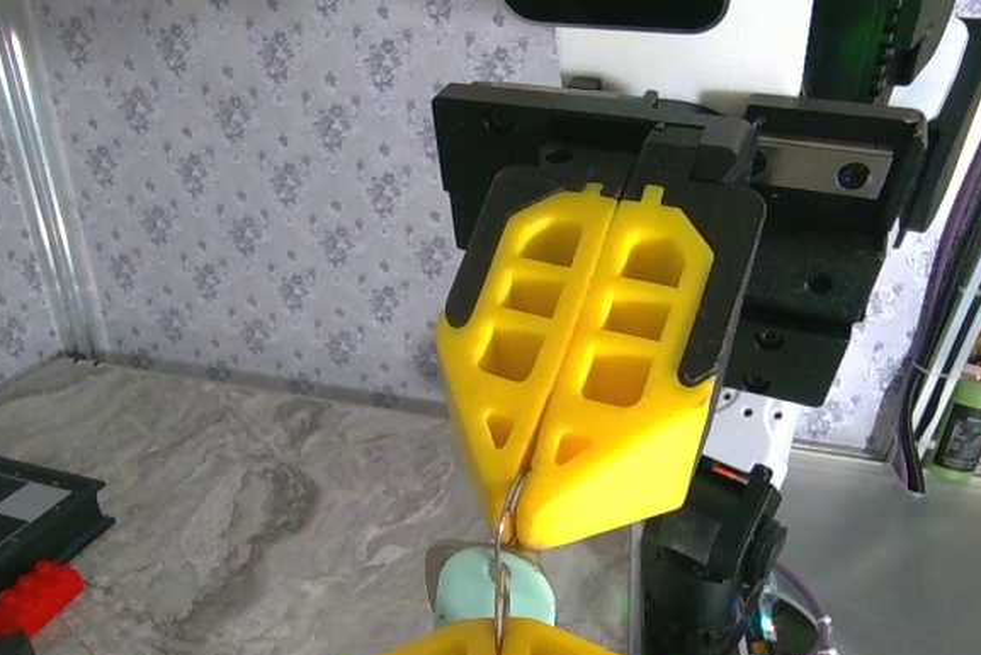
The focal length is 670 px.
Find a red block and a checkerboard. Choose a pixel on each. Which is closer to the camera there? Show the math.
Red block: pixel (26, 608), depth ≈ 46.1 cm
Checkerboard: pixel (7, 514), depth ≈ 51.3 cm
Depths: 46.1 < 51.3
Answer: red block
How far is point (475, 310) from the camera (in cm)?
12.3
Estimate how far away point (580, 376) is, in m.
0.114
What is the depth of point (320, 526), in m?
0.589
